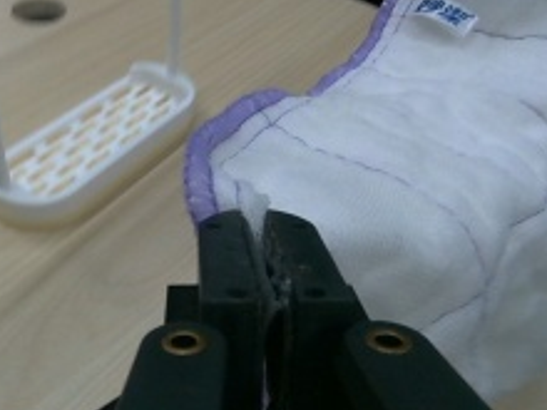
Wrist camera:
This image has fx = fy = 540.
the surface at (229,272) vs the small label at (443,18) closest: the surface at (229,272)
farther one between the surface at (426,60) and the surface at (217,364): the surface at (426,60)
camera range to the surface at (394,383): 6.5 cm
farther-by the surface at (538,309) vs the surface at (481,222): 3.5 cm
dist the surface at (384,294) to the small label at (443,18): 13.7 cm
the surface at (384,294) distance from lens: 14.7 cm
real distance the surface at (394,383) to the surface at (481,222): 11.0 cm
